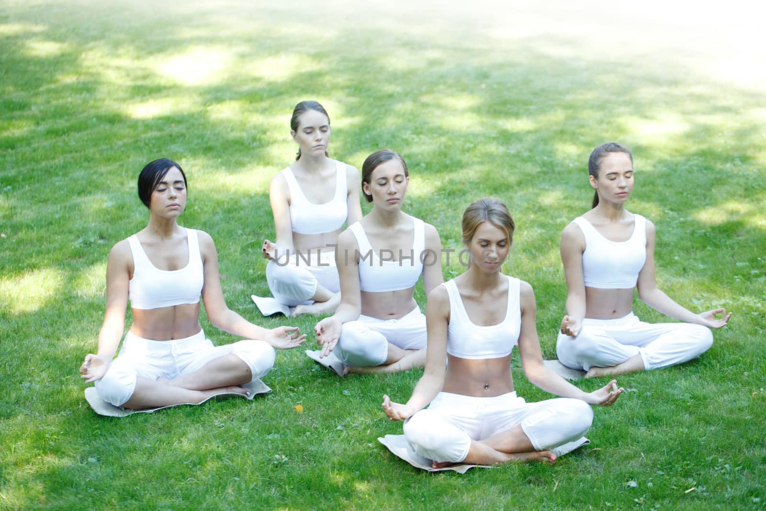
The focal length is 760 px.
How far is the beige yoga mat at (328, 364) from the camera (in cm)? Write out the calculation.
Opposite edges: (305, 350), (344, 373)
Real span ≈ 35.5 cm
Apparent span = √((344 - 305)² + (373 - 350)²) = 45 px
Depth = focal length · real span / apparent span = 760 · 35.5 / 45 = 599.6 cm
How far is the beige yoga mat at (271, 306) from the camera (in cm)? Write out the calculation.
Opposite edges: (251, 296), (290, 314)
Real span ≈ 42.3 cm
Apparent span = √((290 - 251)² + (314 - 296)²) = 43 px
Depth = focal length · real span / apparent span = 760 · 42.3 / 43 = 747.6 cm
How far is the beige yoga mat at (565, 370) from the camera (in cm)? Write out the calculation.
Opposite edges: (543, 361), (582, 378)
Real span ≈ 33.6 cm
Apparent span = √((582 - 543)² + (378 - 361)²) = 43 px
Depth = focal length · real span / apparent span = 760 · 33.6 / 43 = 593.9 cm
